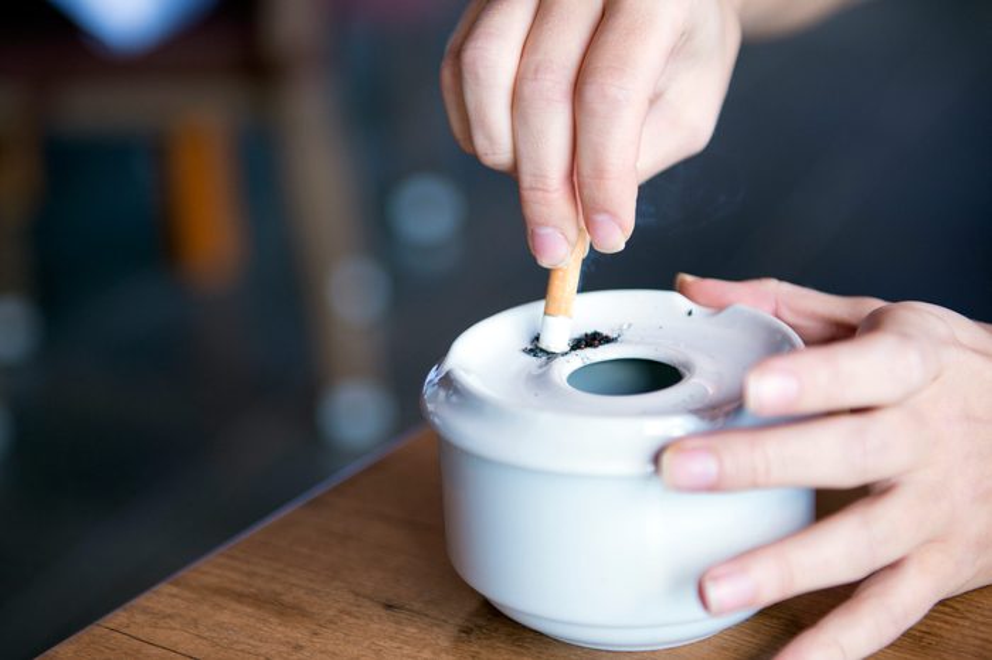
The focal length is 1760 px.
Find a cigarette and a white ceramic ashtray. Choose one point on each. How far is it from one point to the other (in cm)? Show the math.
Cigarette: at (561, 299), depth ≈ 48.0 cm
White ceramic ashtray: at (598, 463), depth ≈ 41.8 cm
Difference in the image plane ≈ 4.1 cm
Depth difference = 48.0 − 41.8 = 6.2 cm
Distance = √(difference in the image plane² + depth difference²) = √(4.1² + 6.2²) = 7.4 cm
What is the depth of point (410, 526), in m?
0.520
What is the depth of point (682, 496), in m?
0.422
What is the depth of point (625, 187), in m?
0.467
